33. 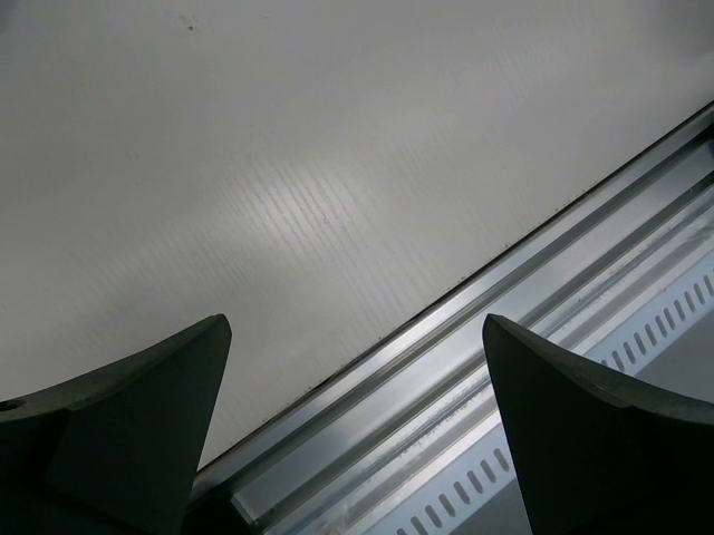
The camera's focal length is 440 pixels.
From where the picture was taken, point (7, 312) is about 21.3 cm away.
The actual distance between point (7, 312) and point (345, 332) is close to 17.1 cm.
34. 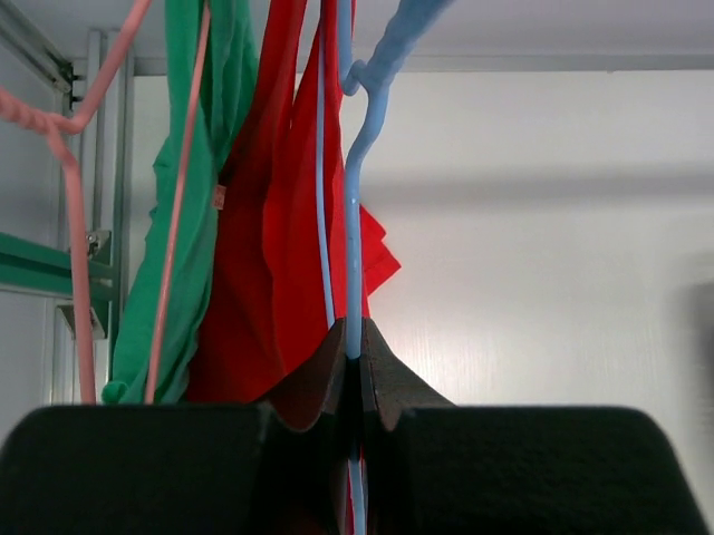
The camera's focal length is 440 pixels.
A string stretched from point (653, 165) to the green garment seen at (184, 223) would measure 60.9 cm.
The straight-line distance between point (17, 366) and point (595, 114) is 76.4 cm.
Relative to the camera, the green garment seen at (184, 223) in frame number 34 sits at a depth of 26.5 cm.
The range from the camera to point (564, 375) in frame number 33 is 9.2 cm.
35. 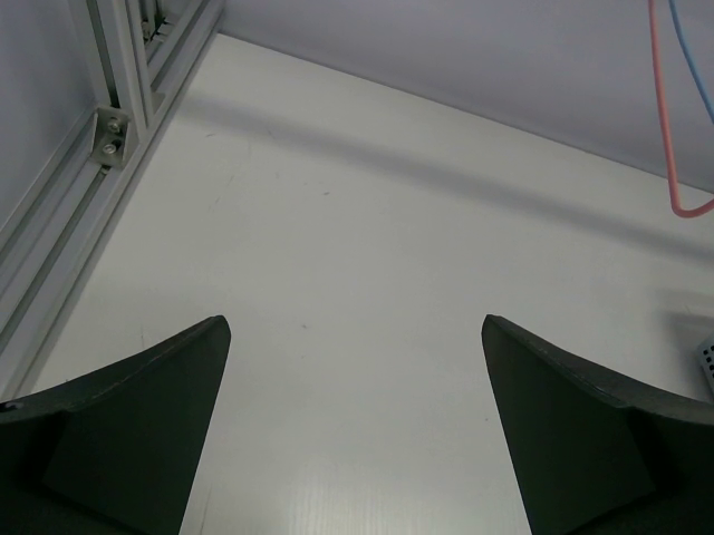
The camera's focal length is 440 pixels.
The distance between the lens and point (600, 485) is 7.8 cm.
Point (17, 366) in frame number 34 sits 45.7 cm from the camera.
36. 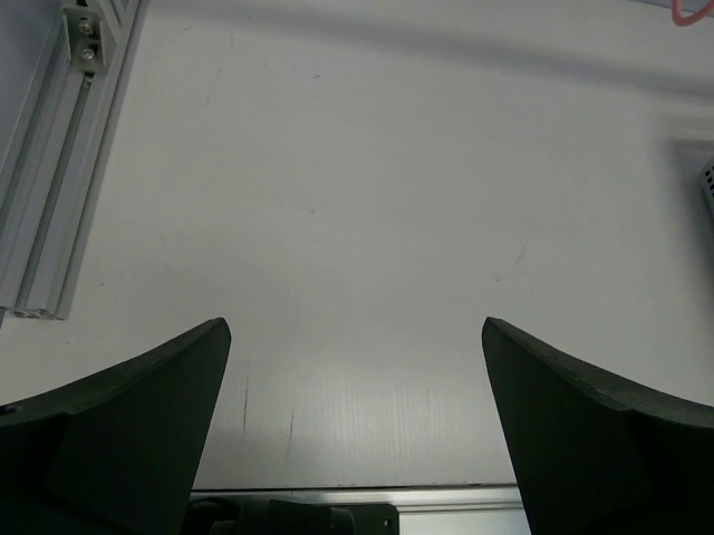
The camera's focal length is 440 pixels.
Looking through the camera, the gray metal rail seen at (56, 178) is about 39.5 cm away.
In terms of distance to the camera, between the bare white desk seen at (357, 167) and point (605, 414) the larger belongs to the bare white desk seen at (357, 167).
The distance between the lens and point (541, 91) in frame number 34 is 59.0 cm.
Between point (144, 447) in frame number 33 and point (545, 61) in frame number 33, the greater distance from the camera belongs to point (545, 61) in frame number 33.
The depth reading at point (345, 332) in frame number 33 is 25.6 cm.
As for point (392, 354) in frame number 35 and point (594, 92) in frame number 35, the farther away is point (594, 92) in frame number 35.
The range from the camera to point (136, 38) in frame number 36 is 49.2 cm.
